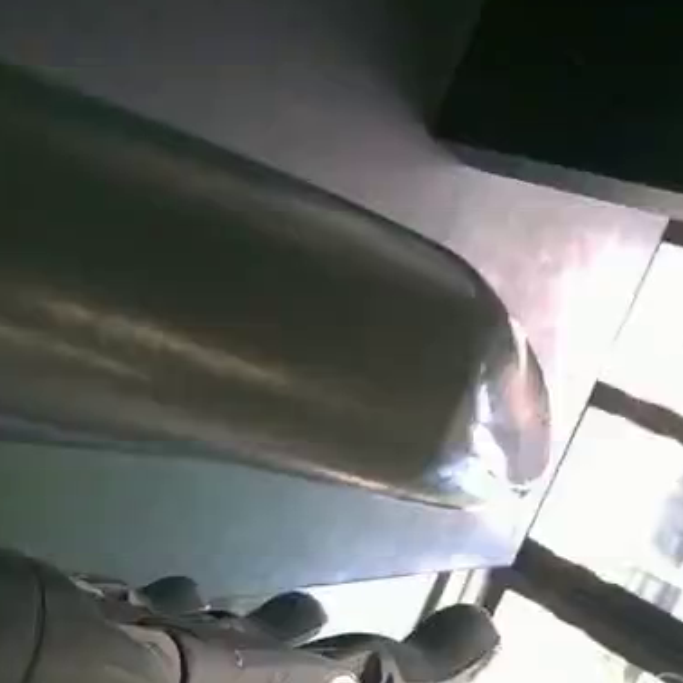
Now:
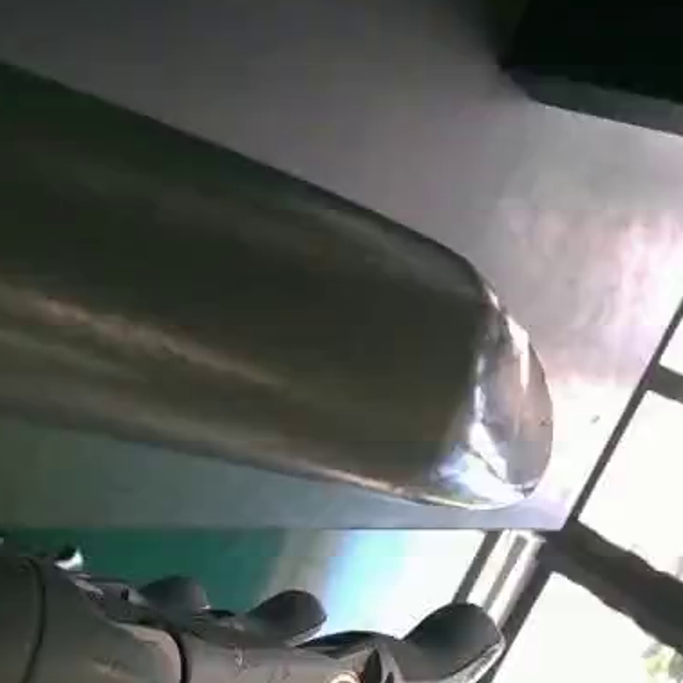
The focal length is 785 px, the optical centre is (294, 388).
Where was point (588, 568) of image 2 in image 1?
[540, 583]
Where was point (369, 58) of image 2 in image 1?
[301, 140]
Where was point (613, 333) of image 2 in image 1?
[551, 369]
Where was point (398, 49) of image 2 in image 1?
[329, 129]
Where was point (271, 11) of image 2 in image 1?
[202, 105]
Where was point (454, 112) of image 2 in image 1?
[387, 183]
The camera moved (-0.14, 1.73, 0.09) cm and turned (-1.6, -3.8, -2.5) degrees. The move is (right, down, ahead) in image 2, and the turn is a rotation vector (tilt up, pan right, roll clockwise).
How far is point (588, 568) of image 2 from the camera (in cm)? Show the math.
In image 1: (540, 583)
Lens distortion: small
With the camera's turn undone = (540, 583) rotated by (1.6, 3.8, 2.5) degrees = (588, 576)
Parallax in y = 576 - 568 = 8 px, too small to triangulate
Estimated depth ≈ 199.9 cm
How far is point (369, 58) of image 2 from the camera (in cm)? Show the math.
In image 1: (301, 140)
Lens distortion: small
With the camera's turn undone = (301, 140) rotated by (1.6, 3.8, 2.5) degrees = (365, 117)
Parallax in y = 117 - 58 = 59 px
Pixels from centre = 117 - 388 = -271 px
Depth = (focal length × move down - pixels from centre × move ahead) / parallax = (785 × 1.73 - (-271) × 0.09) / 59 = (1358.05 - (-24.39)) / 59 = 1382.44 / 59 = 23.4 cm
